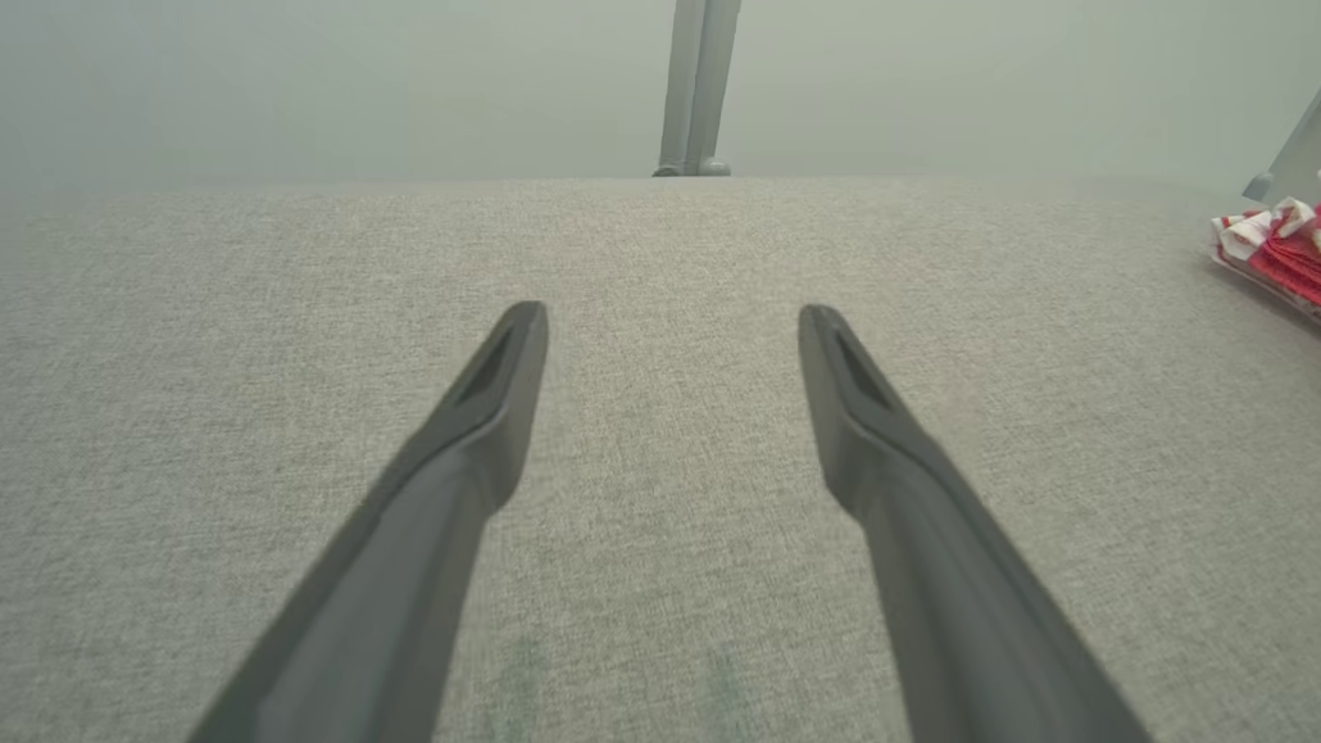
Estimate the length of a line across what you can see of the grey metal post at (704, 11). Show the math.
Actual size ~ 6.9 cm
Endpoints: (675, 8), (739, 16)
Apparent size = sqrt((739 - 675)**2 + (16 - 8)**2) = 64 px
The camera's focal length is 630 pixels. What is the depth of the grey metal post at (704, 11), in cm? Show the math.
Distance from the camera = focal length * actual size / apparent size = 630 * 6.9 / 64 = 67.9 cm
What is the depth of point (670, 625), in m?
0.156
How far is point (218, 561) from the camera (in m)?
0.157
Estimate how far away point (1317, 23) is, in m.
0.857
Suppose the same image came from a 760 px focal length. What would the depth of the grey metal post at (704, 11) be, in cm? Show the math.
Distance from the camera = focal length * actual size / apparent size = 760 * 6.9 / 64 = 81.9 cm
